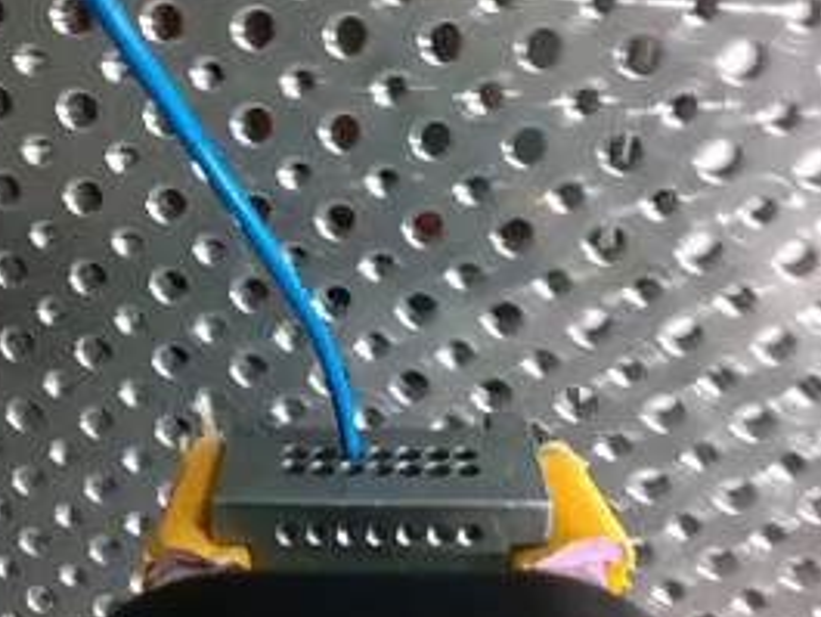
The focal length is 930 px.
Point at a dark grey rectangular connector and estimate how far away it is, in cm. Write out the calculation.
Pixel: (438, 503)
Endpoints: (215, 497), (546, 493)
Size in the image = sqrt((546 - 215)**2 + (497 - 493)**2) = 331 px
Physical size ~ 4.0 cm
Depth = focal length * physical size / size in the image = 930 * 4.0 / 331 = 11.2 cm
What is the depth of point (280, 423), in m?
0.24
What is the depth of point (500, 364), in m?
0.22
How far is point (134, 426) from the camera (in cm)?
24.2
